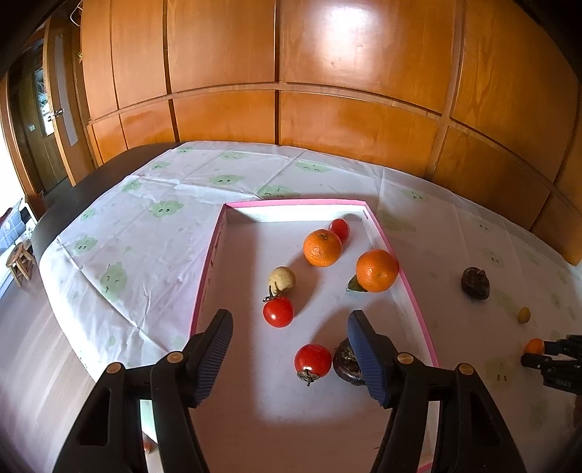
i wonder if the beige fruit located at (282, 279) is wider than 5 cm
no
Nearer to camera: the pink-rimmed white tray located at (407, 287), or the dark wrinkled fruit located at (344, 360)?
the dark wrinkled fruit
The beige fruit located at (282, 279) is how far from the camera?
19.6 cm
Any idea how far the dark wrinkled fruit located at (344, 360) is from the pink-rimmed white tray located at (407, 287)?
9.2 cm
